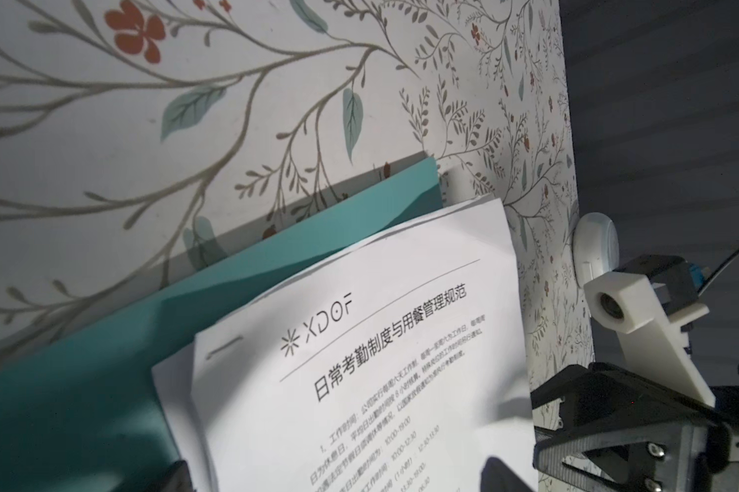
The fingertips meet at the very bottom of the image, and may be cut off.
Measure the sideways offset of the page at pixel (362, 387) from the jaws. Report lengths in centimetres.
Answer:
1.4 centimetres to the right
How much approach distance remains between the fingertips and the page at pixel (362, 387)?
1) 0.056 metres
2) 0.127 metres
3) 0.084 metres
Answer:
1
